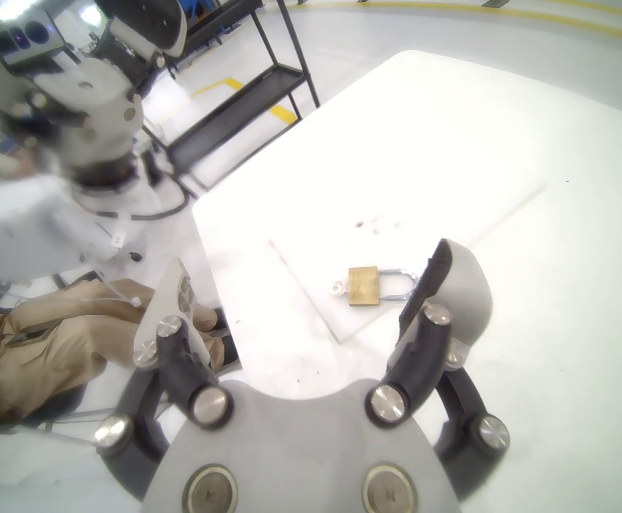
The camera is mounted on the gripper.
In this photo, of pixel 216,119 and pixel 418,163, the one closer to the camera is pixel 418,163.
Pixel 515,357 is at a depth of 0.196m.
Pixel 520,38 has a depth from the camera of 1.188m.
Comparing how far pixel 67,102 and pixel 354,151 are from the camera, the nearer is pixel 67,102.
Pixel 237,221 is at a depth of 0.421m.
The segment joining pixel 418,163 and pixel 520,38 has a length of 1.746m.
